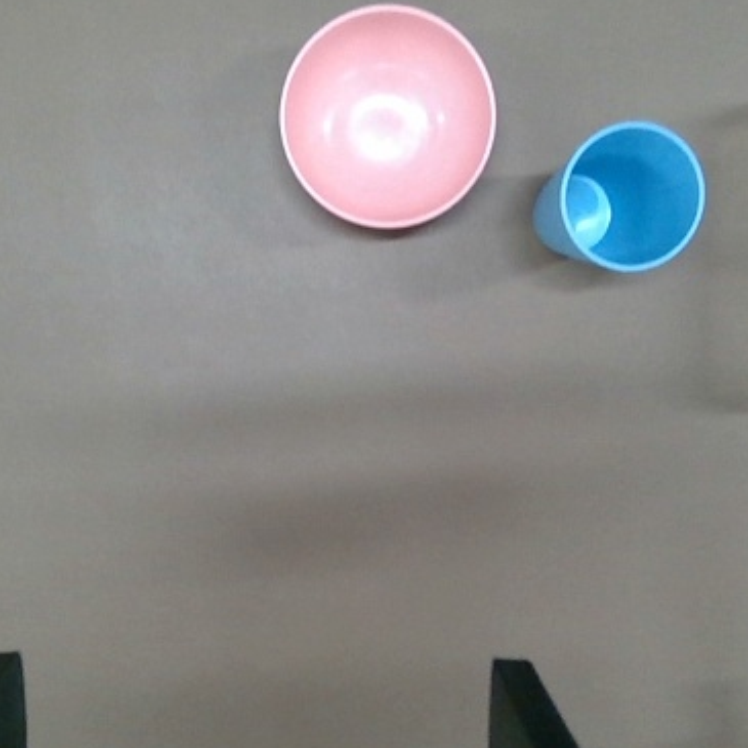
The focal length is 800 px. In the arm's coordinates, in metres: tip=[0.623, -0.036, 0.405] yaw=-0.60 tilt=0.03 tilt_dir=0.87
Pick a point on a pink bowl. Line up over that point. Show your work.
Pink bowl: pixel (386, 105)
Spot straight below the gripper: (295, 419)
Offset right in the image ≈ 0.066 m
Offset up in the image ≈ 0.215 m
Image right, in the arm's axes = (cos(yaw), sin(yaw)) = (cos(-0.60), sin(-0.60)) = (0.825, -0.565)
Image up, in the arm's axes = (-sin(yaw), cos(yaw)) = (0.565, 0.825)
Move = offset right * image right + offset up * image up = 0.066 * (0.825, -0.565) + 0.215 * (0.565, 0.825) = (0.176, 0.140) m
Goal = tip + move = (0.623, -0.036) + (0.176, 0.140) = (0.799, 0.104) m
Length of the move = sqrt(0.176^2 + 0.140^2) = 0.225 m
Lined up before the move (within 0.02 m)? 0.225 >= 0.02, so no
